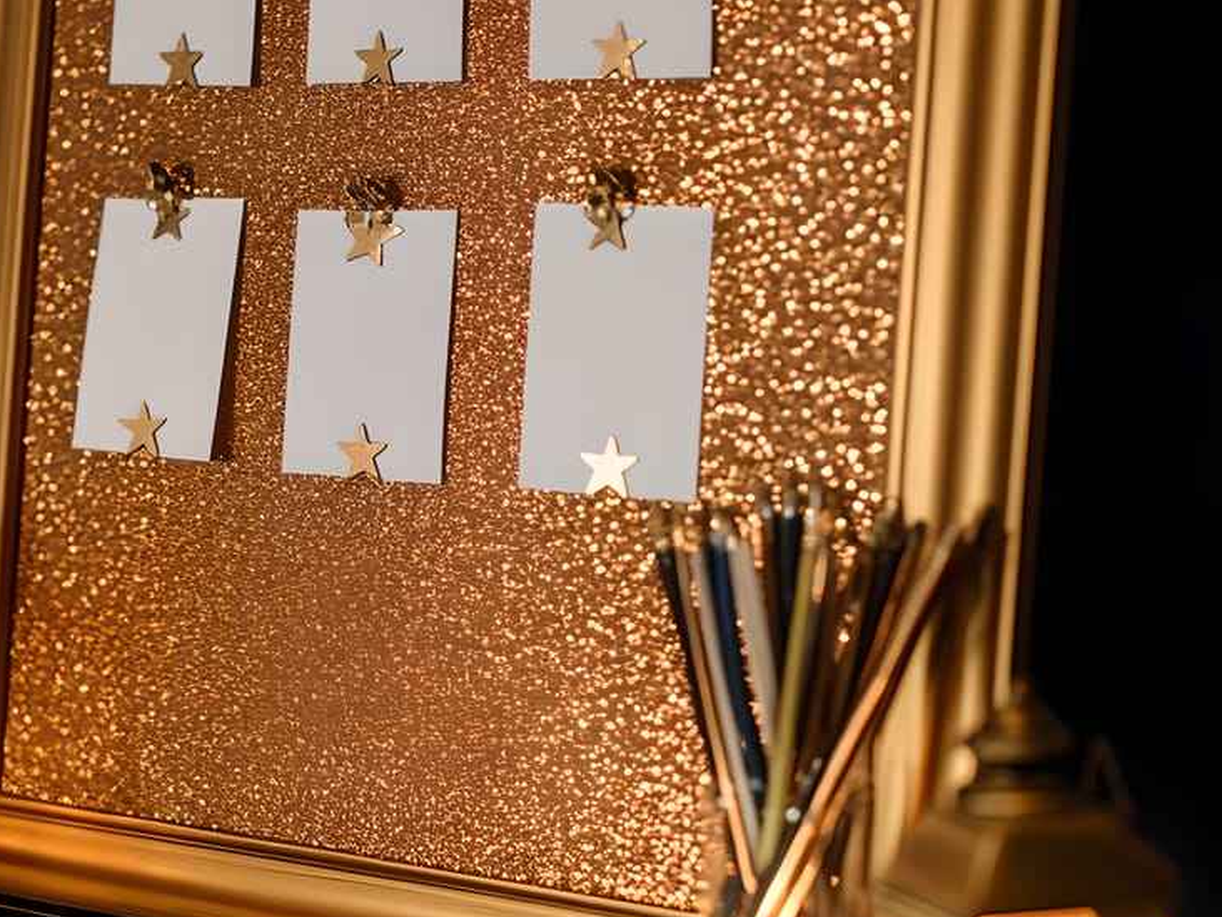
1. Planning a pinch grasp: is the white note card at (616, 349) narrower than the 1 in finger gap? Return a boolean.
False
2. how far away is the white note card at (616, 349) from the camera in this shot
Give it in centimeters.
The camera is 128.2 cm from the white note card at (616, 349).
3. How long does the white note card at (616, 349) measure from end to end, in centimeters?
Looks like 10.0 cm.
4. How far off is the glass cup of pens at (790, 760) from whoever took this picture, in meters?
1.184 m.
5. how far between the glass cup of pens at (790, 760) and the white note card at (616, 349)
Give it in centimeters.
Just about 17.4 cm.
